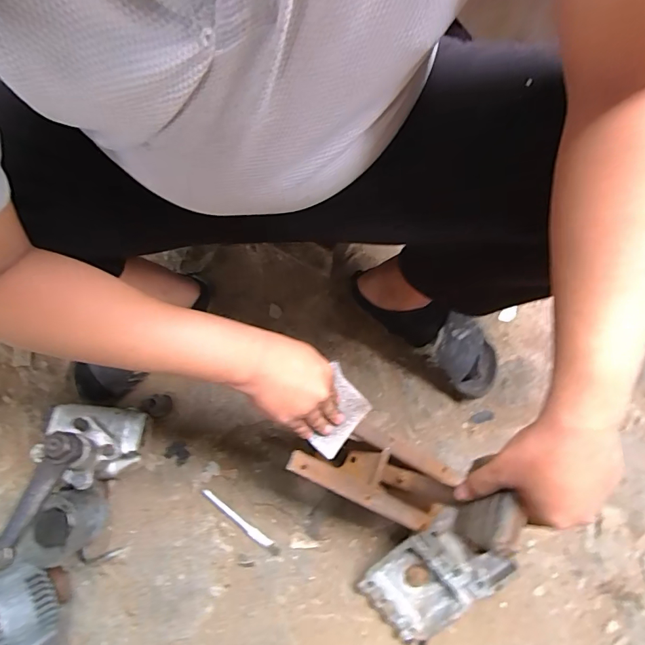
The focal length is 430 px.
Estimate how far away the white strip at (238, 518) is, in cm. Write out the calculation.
Opposite edges: (201, 491), (276, 550)
True span ≈ 16.1 cm
Apparent span = √((276 − 201)² + (550 − 491)²) = 95 px
Distance = focal length × true span / apparent span = 430 × 16.1 / 95 = 72.9 cm
